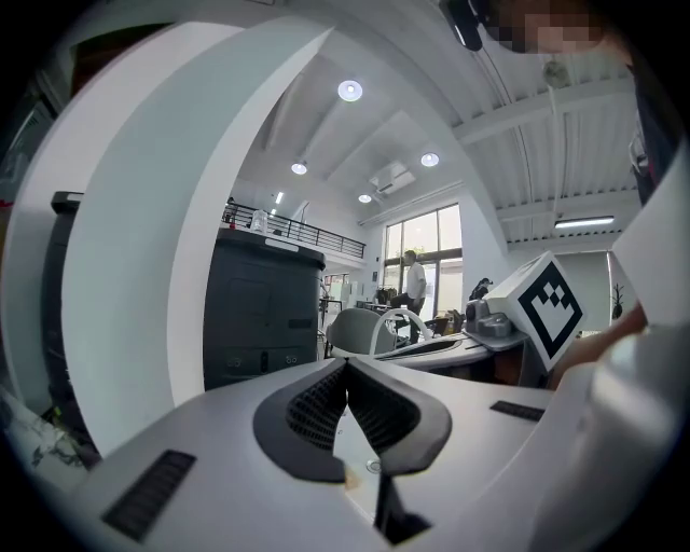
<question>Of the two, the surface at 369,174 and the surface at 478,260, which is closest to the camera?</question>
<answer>surface at 478,260</answer>
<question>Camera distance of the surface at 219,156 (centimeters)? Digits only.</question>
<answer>19.1</answer>
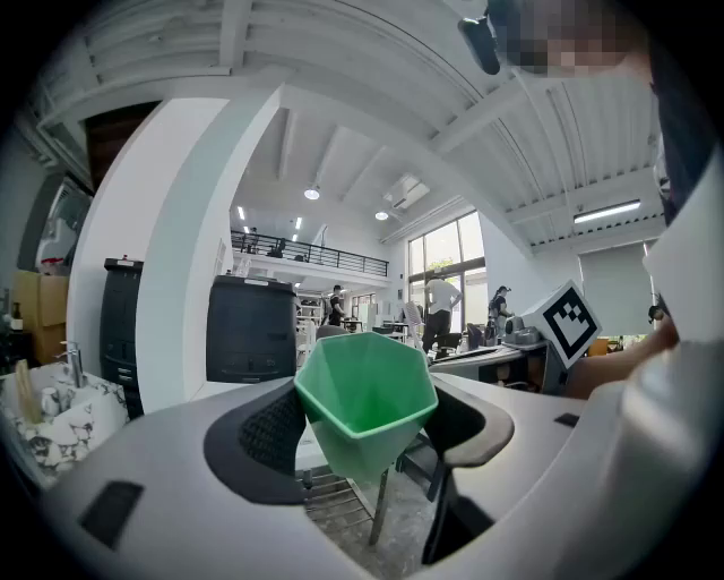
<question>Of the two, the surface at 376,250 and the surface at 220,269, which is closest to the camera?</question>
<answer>surface at 220,269</answer>
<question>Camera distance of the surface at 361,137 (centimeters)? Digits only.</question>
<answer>368.8</answer>
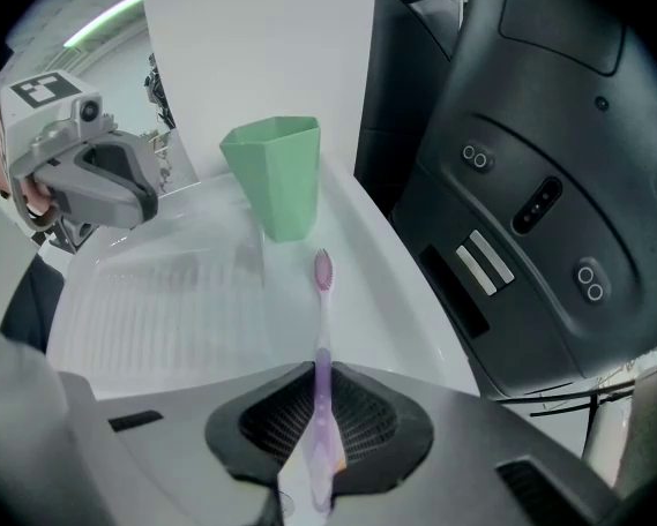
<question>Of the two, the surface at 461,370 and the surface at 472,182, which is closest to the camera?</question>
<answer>surface at 461,370</answer>
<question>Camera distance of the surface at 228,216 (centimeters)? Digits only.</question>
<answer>19.0</answer>
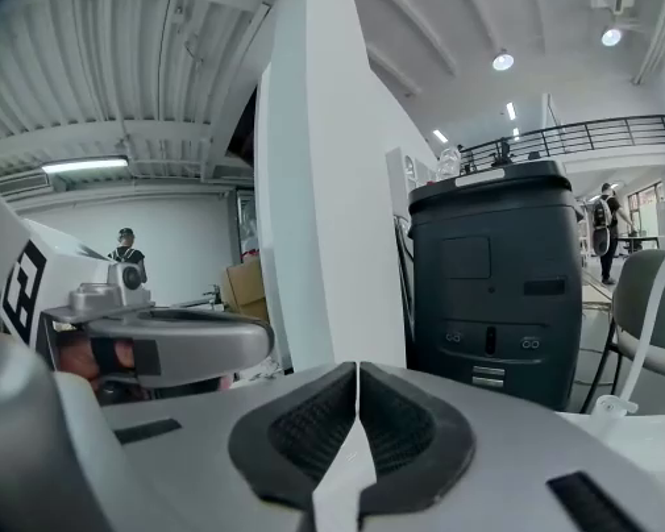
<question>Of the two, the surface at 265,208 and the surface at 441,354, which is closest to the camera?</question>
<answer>surface at 441,354</answer>
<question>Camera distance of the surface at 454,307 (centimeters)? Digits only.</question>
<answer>53.1</answer>
